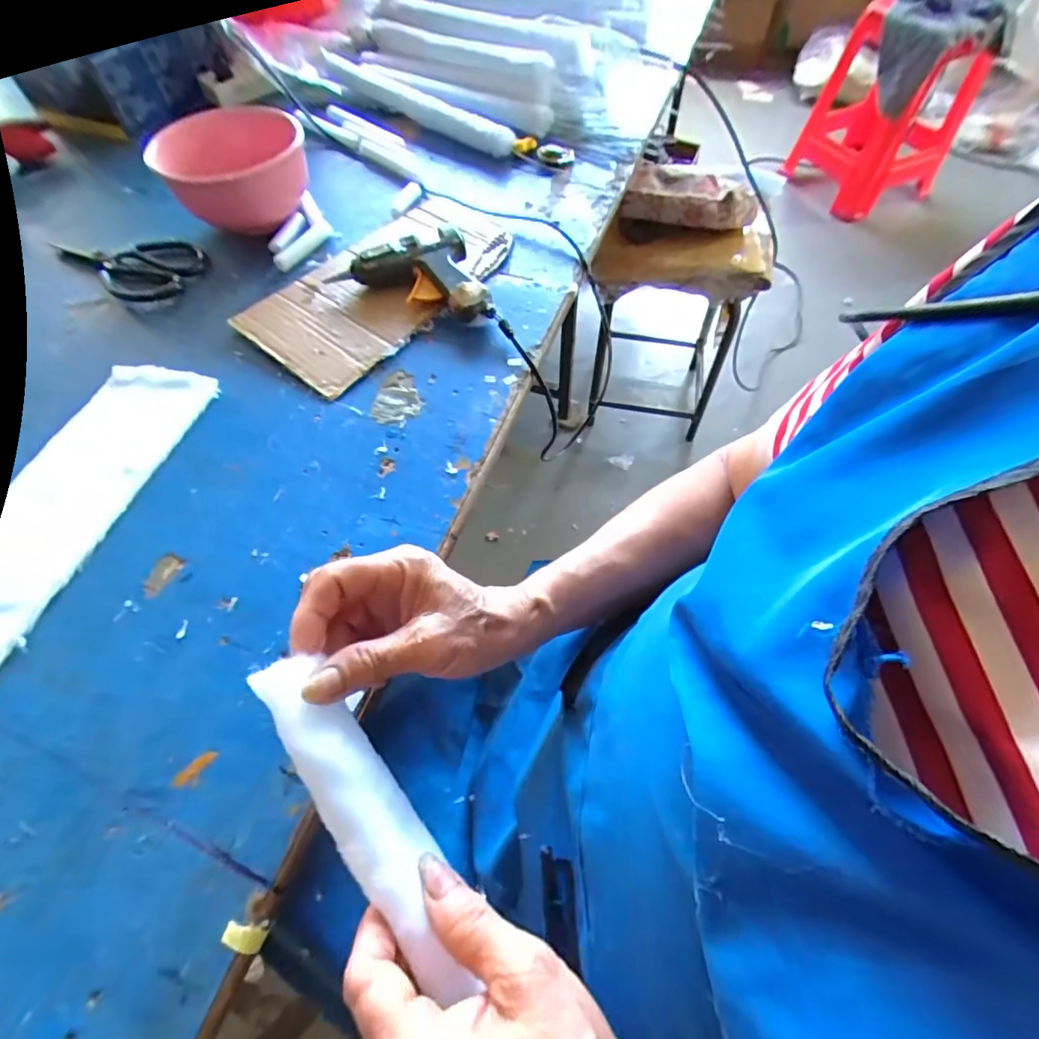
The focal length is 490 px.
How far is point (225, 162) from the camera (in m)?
0.475
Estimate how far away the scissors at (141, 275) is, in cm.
51.9
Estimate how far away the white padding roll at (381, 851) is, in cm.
21.3
